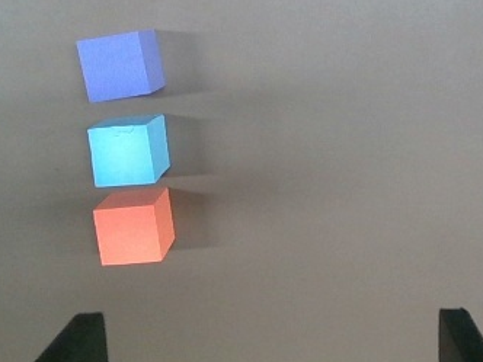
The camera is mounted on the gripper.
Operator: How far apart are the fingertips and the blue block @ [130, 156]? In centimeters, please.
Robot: Looks like 41.9 centimeters.
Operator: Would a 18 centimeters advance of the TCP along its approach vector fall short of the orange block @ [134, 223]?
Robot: yes
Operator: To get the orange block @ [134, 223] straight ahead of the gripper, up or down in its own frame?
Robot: Move down.
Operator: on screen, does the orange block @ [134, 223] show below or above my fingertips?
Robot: In the image, the orange block @ [134, 223] is above the fingertips.
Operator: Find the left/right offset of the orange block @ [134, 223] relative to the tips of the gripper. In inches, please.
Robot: From here, 6.4 inches left.
